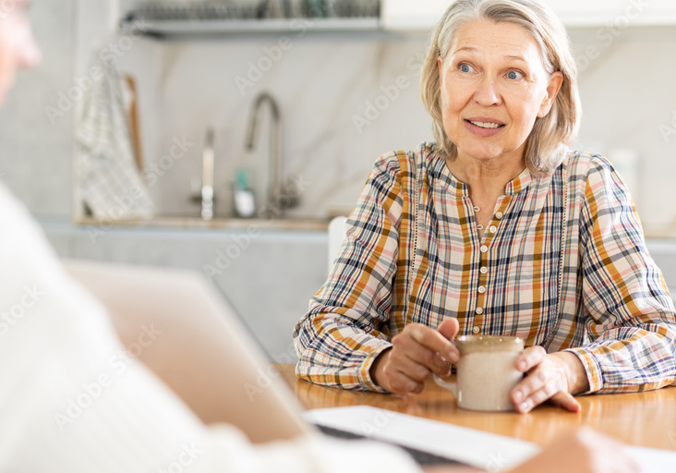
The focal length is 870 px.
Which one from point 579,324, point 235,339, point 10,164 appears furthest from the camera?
point 10,164

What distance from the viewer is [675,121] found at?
3190 mm

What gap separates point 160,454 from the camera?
0.42 m

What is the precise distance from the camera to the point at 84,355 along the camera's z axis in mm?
398

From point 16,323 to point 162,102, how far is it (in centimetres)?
337

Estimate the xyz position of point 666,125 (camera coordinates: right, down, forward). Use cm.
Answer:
(121, -41, 321)

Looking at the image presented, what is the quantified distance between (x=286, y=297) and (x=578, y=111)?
1.59 m

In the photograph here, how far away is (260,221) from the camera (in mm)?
2962

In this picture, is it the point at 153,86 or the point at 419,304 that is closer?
the point at 419,304

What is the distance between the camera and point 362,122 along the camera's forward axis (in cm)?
346

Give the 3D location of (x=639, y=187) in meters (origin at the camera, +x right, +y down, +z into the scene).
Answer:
(1.12, -0.18, 3.23)

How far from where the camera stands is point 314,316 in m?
1.34

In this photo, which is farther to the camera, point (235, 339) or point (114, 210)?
point (114, 210)

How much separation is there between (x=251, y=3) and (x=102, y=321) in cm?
324

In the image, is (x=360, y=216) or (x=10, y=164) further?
(x=10, y=164)

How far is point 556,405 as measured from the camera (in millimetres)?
1040

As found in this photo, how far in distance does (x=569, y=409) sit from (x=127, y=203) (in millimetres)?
2537

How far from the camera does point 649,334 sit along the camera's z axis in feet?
3.93

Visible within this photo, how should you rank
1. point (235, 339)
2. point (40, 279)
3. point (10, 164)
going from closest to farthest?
point (40, 279)
point (235, 339)
point (10, 164)

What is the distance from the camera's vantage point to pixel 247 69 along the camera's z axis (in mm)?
3538

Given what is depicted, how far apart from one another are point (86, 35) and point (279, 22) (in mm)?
710

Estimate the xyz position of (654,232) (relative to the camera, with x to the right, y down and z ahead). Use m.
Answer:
(0.99, -0.01, 2.74)

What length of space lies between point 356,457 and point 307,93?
3103mm
